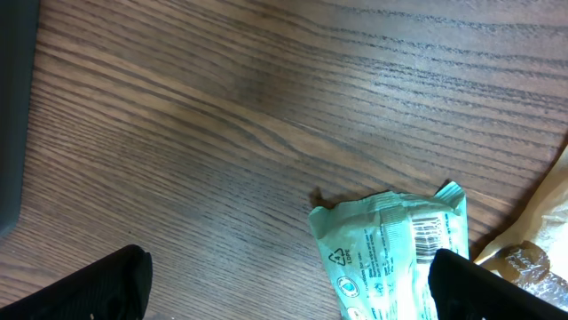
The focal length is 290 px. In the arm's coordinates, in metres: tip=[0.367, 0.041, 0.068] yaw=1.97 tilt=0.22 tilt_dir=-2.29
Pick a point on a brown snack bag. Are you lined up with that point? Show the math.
Brown snack bag: pixel (525, 254)
Where the gripper would land: (295, 186)
Error right in the picture: about 0.116 m
Error up in the picture: about -0.024 m
Picture right, in the arm's axes = (cos(yaw), sin(yaw)) = (cos(1.97), sin(1.97)) = (-0.389, 0.921)
Picture up, in the arm's axes = (-sin(yaw), cos(yaw)) = (-0.921, -0.389)
Move = error right * picture right + error up * picture up = 0.116 * (-0.389, 0.921) + (-0.024) * (-0.921, -0.389) = (-0.023, 0.116) m
Target = tip + move = (0.367, 0.041) + (-0.023, 0.116) = (0.344, 0.157) m
Distance to move = sqrt((-0.023)^2 + 0.116^2) = 0.118 m
Lined up (within 0.02 m)? 0.118 >= 0.02, so no
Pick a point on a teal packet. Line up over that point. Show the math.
Teal packet: pixel (382, 234)
Where the gripper would land: (295, 186)
Error right in the picture: about 0.045 m
Error up in the picture: about -0.016 m
Picture right, in the arm's axes = (cos(yaw), sin(yaw)) = (cos(1.97), sin(1.97)) = (-0.389, 0.921)
Picture up, in the arm's axes = (-sin(yaw), cos(yaw)) = (-0.921, -0.389)
Move = error right * picture right + error up * picture up = 0.045 * (-0.389, 0.921) + (-0.016) * (-0.921, -0.389) = (-0.003, 0.048) m
Target = tip + move = (0.367, 0.041) + (-0.003, 0.048) = (0.364, 0.089) m
Distance to move = sqrt((-0.003)^2 + 0.048^2) = 0.048 m
Lined up to begin with (within 0.02 m)? 0.048 >= 0.02, so no
